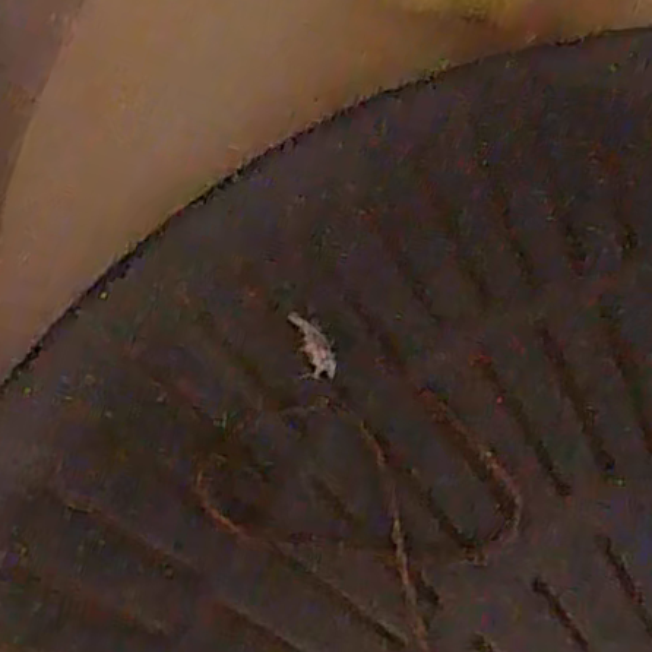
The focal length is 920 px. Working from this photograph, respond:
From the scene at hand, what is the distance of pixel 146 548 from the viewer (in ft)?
0.728

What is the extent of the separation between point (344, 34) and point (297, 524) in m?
0.205

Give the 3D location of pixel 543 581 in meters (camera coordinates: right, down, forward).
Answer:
(0.051, 0.059, 0.217)

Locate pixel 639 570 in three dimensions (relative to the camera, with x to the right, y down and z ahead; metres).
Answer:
(0.073, 0.057, 0.217)

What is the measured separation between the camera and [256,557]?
0.723 feet

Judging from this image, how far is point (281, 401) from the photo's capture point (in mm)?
229

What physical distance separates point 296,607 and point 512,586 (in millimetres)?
50

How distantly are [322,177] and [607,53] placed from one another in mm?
84

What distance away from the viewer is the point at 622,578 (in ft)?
0.712

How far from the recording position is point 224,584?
0.723ft

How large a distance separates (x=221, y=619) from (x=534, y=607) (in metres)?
0.072

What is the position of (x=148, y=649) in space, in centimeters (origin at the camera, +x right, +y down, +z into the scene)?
(-4.0, 7.3, 21.9)

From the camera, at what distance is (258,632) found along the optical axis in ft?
0.717

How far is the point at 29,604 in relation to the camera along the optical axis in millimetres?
220

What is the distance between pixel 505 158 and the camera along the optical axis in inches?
9.35

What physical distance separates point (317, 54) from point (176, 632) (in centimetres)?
23.0

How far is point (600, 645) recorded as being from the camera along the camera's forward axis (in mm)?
214
